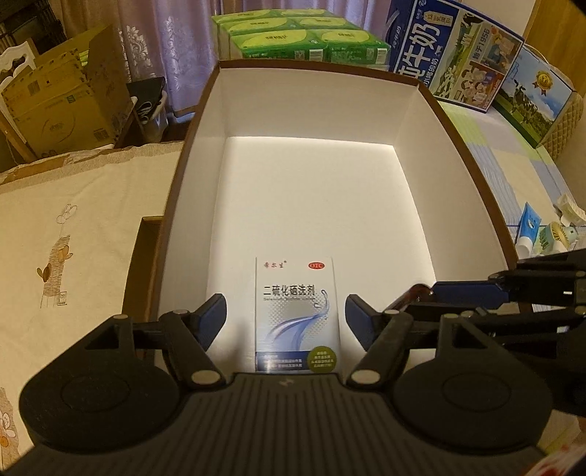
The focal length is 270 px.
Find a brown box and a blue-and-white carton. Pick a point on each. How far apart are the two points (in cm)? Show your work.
Brown box: at (70, 113), depth ≈ 61.2 cm
Blue-and-white carton: at (297, 328), depth ≈ 19.3 cm
Gap across the image ≈ 85.5 cm
Depth gap = 61.2 − 19.3 = 41.9 cm
Straight-line distance = √(gap across the image² + depth gap²) = √(85.5² + 41.9²) = 95.2 cm
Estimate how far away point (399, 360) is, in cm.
6.9
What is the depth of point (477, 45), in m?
0.329
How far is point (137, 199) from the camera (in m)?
0.621
